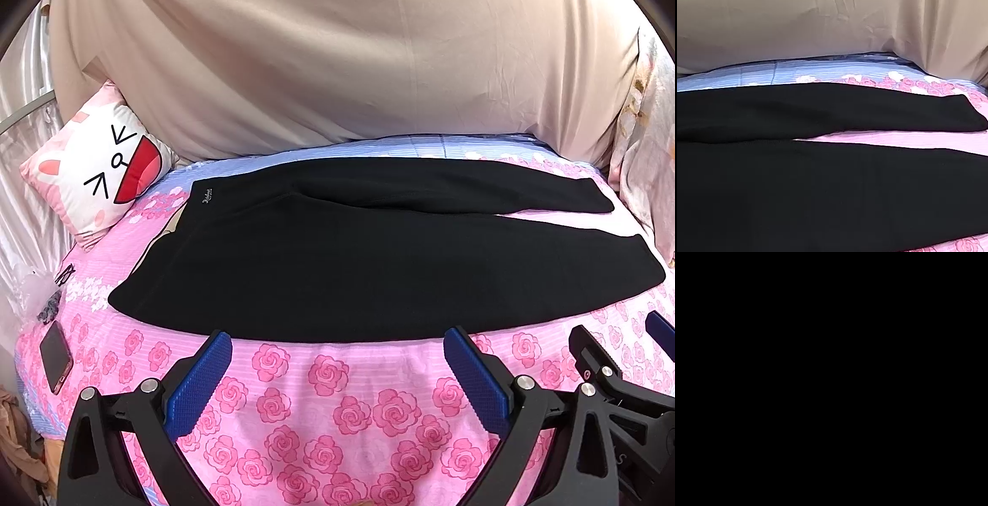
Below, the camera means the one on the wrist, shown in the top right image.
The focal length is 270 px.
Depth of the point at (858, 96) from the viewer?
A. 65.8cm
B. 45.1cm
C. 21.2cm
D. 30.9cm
B. 45.1cm
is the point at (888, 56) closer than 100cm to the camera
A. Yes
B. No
A. Yes
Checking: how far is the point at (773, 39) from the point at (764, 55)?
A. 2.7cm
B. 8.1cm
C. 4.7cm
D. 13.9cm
C. 4.7cm
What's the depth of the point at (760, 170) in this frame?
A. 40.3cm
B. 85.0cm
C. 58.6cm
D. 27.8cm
D. 27.8cm
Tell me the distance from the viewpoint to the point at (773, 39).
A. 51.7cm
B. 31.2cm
A. 51.7cm
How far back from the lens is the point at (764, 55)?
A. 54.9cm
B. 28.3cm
A. 54.9cm
